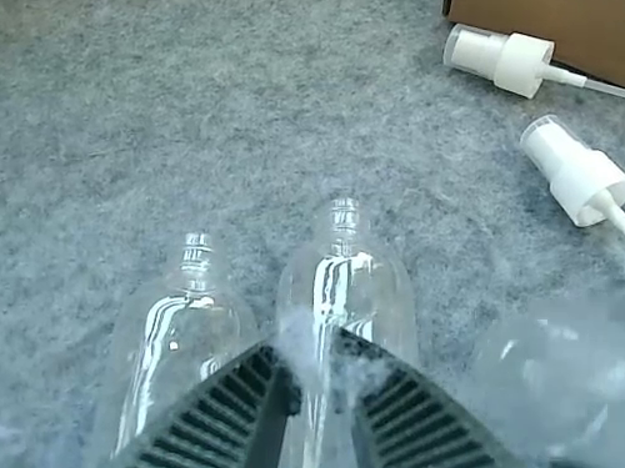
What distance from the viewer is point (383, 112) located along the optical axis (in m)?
0.236

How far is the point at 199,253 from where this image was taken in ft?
0.658

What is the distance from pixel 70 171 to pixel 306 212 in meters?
0.096

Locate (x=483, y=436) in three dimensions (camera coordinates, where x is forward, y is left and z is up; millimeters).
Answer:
(94, -29, -34)

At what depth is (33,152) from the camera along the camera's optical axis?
0.766 ft

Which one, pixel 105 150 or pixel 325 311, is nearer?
pixel 325 311

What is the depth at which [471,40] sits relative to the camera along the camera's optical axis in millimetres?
236

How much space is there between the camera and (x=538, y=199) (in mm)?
207

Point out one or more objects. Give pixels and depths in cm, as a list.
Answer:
- spray tops (500,58): 22.9 cm

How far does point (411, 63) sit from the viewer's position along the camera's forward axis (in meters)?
0.253

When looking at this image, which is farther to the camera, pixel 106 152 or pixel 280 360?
pixel 106 152

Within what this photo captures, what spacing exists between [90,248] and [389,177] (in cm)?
11.3

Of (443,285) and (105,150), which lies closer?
(443,285)

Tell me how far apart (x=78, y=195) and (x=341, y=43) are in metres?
0.133

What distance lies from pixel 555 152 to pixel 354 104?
8.3 cm

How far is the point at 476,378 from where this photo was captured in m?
0.164

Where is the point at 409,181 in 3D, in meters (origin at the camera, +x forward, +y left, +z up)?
(0.215, -0.037, 0.020)

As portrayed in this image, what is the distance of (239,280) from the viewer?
19.3 centimetres
